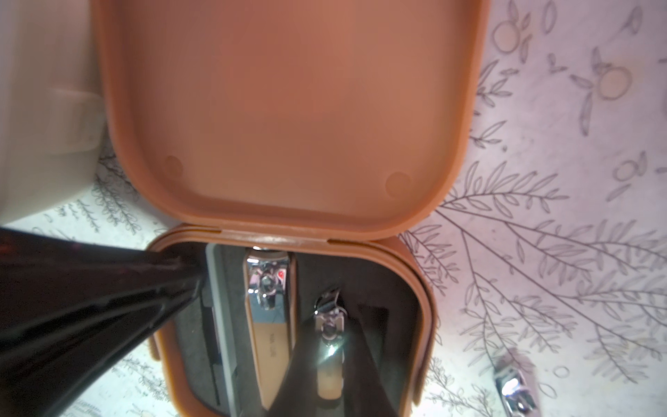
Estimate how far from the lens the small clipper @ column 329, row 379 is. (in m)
0.096 metres.

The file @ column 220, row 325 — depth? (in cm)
9.7 centimetres.

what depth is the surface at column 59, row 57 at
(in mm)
64 millimetres.

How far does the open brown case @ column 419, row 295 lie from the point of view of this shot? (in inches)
3.0 inches.

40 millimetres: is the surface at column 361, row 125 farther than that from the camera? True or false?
True.

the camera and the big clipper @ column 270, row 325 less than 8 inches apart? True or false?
True.

